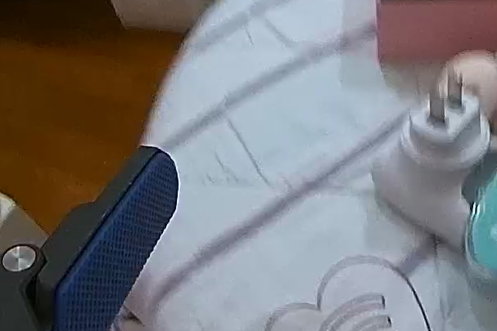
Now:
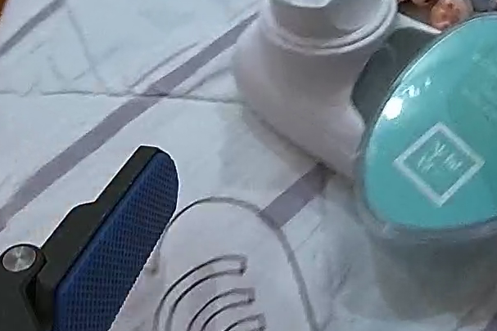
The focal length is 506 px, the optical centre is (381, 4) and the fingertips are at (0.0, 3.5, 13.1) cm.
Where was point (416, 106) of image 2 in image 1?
out of view
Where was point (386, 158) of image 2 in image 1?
[484, 230]
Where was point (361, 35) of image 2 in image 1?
[469, 154]
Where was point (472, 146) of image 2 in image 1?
out of view
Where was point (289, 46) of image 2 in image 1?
[421, 163]
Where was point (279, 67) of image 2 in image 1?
[413, 175]
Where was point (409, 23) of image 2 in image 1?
[496, 143]
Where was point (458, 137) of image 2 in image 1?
out of view
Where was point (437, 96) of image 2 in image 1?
out of view
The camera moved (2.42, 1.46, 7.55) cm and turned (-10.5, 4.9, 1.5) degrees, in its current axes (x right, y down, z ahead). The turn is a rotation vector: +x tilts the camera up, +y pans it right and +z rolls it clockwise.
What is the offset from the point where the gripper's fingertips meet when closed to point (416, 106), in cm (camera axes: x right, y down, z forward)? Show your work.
Same point in image 1: out of view, so can't triangulate
Estimated depth ≈ 12.2 cm
Right of the camera = (x - centre x) × depth / focal length = (416 - 381) × 12.2 / 506 = 0.8 cm
Down from the camera = (y - centre y) × depth / focal length = (106 - 4) × 12.2 / 506 = 2.5 cm
Offset = (right, down, depth) - fingertips = (0.8, 2.5, 12.2) - (0.0, 3.5, 13.1) = (0.8, -1.0, -0.9) cm
Between the fingers? maybe
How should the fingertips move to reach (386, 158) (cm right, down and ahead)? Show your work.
Same point in image 1: (484, 230)
Lens distortion: too large to triangulate
Estimated depth ≈ 11.4 cm
Right of the camera = (x - centre x) × depth / focal length = (386 - 381) × 11.4 / 506 = 0.1 cm
Down from the camera = (y - centre y) × depth / focal length = (158 - 4) × 11.4 / 506 = 3.5 cm
Offset = (right, down, depth) - fingertips = (0.1, 3.5, 11.4) - (0.0, 3.5, 13.1) = (0.1, 0.0, -1.7) cm
Between the fingers? yes
